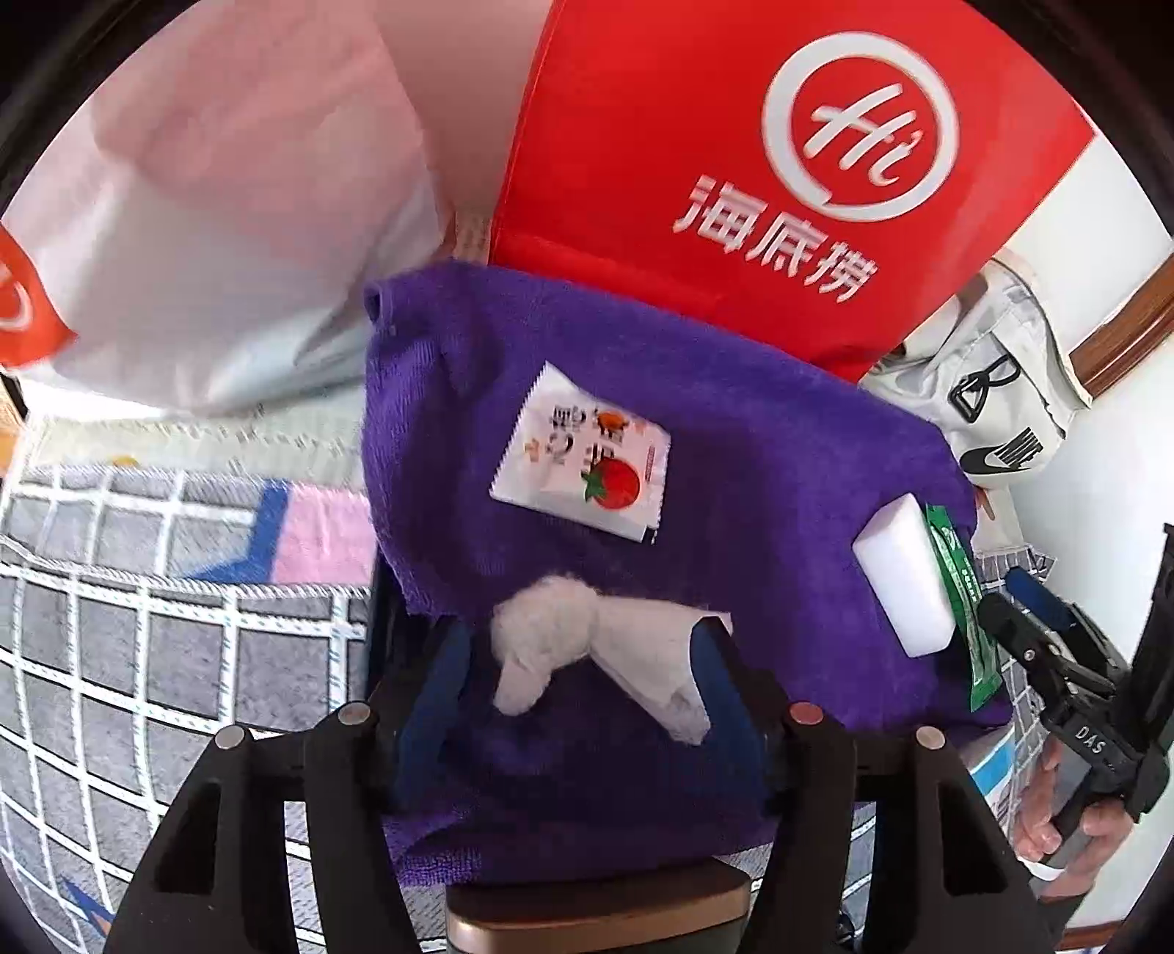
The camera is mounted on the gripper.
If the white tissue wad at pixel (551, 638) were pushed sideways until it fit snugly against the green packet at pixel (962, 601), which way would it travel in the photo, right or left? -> right
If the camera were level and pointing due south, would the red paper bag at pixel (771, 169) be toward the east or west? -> west
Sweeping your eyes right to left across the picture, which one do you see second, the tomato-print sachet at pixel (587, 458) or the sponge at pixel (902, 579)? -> the tomato-print sachet
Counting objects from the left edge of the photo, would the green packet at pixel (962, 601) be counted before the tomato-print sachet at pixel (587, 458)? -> no
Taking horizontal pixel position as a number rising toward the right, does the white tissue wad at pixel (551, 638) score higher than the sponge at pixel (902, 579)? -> no
